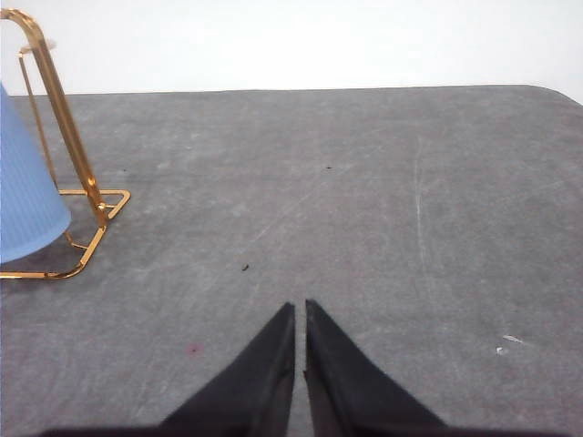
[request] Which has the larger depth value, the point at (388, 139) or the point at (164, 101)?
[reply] point at (164, 101)
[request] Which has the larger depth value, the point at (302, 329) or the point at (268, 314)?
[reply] point at (268, 314)
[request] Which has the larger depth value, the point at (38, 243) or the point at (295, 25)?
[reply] point at (295, 25)
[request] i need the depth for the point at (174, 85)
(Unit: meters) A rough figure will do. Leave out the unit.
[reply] 0.69
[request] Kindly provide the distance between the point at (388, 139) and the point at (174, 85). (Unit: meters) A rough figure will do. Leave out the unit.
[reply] 0.38
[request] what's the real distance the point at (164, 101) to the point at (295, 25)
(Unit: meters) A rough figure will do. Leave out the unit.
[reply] 0.23
